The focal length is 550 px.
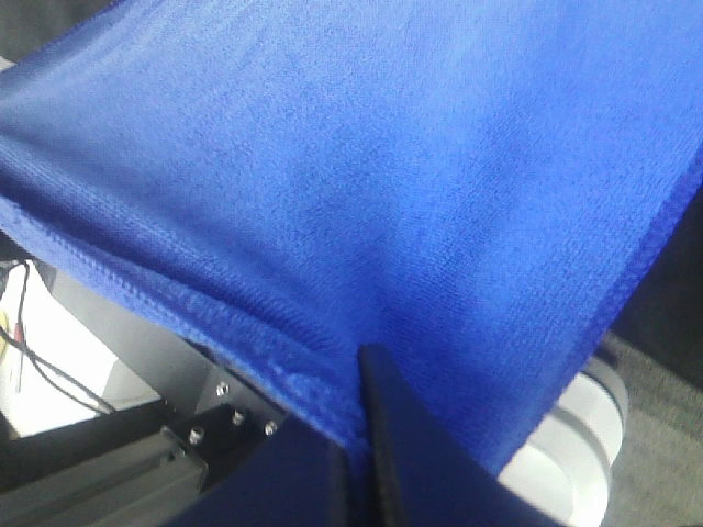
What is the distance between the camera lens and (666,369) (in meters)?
0.310

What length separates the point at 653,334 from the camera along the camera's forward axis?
30.5cm

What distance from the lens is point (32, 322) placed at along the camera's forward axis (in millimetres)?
618

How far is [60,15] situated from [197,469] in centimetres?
47.0

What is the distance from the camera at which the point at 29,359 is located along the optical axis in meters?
0.621

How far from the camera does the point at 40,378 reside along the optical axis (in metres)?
0.615

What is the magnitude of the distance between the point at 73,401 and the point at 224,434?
270 millimetres

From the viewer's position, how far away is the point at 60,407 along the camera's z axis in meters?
0.598

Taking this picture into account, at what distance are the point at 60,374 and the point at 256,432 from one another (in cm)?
28.0

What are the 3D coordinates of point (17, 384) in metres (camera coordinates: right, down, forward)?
(-0.388, 0.162, 0.643)

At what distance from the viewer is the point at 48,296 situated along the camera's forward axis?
0.601 metres

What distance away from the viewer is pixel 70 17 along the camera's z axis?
554 millimetres

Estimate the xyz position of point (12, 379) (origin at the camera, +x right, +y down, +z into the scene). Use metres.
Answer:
(-0.395, 0.157, 0.647)

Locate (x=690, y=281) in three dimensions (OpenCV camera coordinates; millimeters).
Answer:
(180, 20, 295)

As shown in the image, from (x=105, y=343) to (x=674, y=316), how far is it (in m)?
0.489

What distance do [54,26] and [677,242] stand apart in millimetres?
593

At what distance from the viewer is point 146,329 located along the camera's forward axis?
51.7 centimetres
